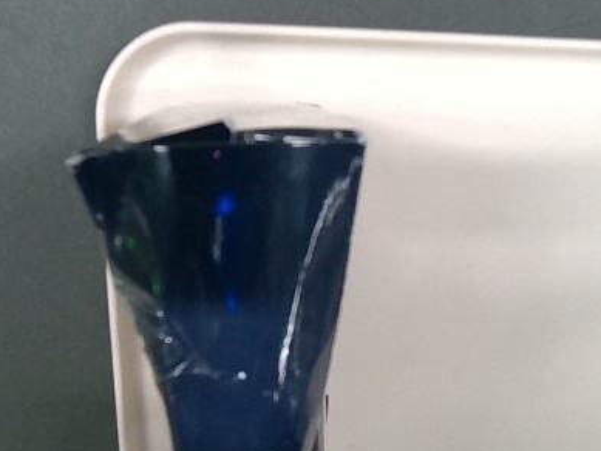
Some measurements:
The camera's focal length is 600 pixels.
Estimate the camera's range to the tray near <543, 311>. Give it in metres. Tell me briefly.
The camera sees the tray near <543, 311> at a depth of 0.237 metres.
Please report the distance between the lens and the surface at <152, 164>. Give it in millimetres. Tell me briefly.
In camera coordinates, the surface at <152, 164> has a depth of 102 millimetres.
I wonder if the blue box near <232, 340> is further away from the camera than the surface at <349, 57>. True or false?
False
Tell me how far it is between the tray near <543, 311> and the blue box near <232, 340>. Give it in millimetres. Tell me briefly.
The Euclidean distance from the tray near <543, 311> to the blue box near <232, 340> measures 175 millimetres.
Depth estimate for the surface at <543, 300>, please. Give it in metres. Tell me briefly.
The surface at <543, 300> is at a depth of 0.236 metres.
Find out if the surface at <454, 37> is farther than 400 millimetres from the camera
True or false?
False
